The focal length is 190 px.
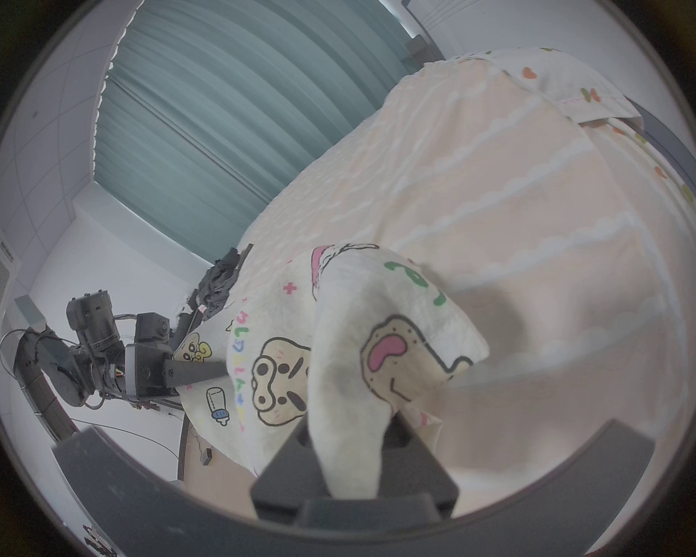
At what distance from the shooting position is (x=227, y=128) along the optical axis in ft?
3.604

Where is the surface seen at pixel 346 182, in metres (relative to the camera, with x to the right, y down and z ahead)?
(-0.004, -0.239, 0.436)

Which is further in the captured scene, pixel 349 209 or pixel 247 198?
pixel 247 198

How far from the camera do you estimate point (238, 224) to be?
193.5 cm

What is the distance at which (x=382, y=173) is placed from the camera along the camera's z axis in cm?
32.5

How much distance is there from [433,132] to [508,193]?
0.456 ft

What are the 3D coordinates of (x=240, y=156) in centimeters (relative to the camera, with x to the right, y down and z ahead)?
(-92.8, -106.6, 131.5)

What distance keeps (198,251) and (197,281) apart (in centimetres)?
42.9

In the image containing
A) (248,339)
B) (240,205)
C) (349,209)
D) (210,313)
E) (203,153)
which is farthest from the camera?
(240,205)

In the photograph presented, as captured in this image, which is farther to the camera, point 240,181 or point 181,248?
point 181,248

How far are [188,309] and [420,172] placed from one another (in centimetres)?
291.9

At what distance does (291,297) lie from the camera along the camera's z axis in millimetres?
133

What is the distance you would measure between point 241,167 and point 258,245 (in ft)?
3.669

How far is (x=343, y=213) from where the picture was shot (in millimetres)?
370

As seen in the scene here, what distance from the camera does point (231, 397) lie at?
13.5cm

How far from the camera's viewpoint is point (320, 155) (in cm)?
134.9

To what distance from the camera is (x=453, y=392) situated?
114mm

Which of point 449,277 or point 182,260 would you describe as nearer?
point 449,277

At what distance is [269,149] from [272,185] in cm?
34.4

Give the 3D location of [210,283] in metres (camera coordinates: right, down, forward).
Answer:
(-0.728, 0.023, 0.857)

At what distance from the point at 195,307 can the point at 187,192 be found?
1.478 metres

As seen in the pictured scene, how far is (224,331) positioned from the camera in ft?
0.524

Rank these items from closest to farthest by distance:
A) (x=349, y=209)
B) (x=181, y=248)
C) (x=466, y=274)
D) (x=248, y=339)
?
(x=248, y=339)
(x=466, y=274)
(x=349, y=209)
(x=181, y=248)
